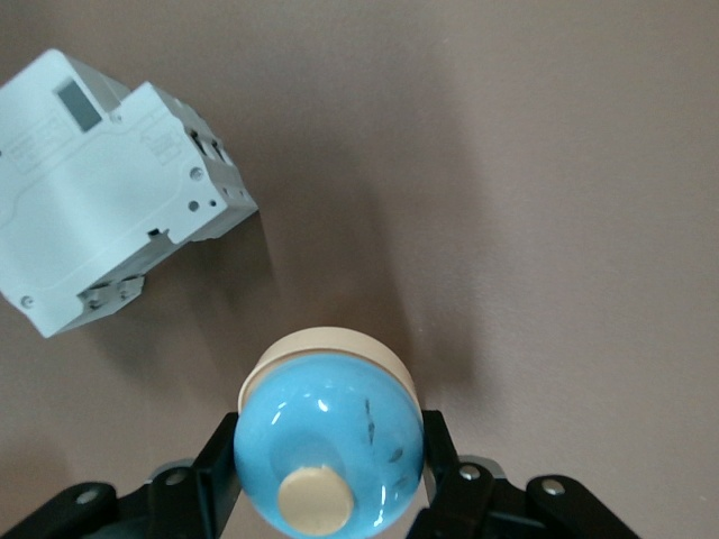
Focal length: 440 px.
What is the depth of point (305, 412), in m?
0.118
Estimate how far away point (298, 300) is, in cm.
16.5
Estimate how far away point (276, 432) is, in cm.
11.9
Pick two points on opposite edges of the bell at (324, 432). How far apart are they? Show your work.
Actual span ≈ 5.6 cm
Opposite edges: (235, 432), (424, 432)
Apparent span = 424 - 235 = 189 px
